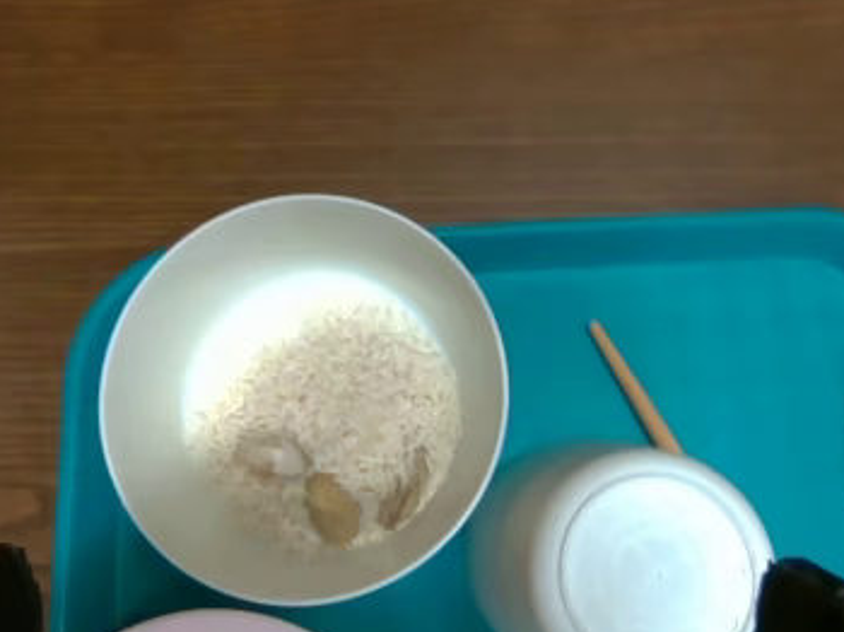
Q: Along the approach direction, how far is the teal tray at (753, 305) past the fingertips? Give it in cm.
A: roughly 17.8 centimetres
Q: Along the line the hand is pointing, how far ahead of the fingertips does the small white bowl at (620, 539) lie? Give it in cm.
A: roughly 6.7 centimetres
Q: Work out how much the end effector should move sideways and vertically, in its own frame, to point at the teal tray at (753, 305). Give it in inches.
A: 4.9 inches to the right, then 1.9 inches down
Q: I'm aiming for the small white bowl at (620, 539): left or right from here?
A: right
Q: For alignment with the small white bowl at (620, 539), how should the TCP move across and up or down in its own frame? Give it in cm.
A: 5.1 centimetres to the right, then 5.3 centimetres down
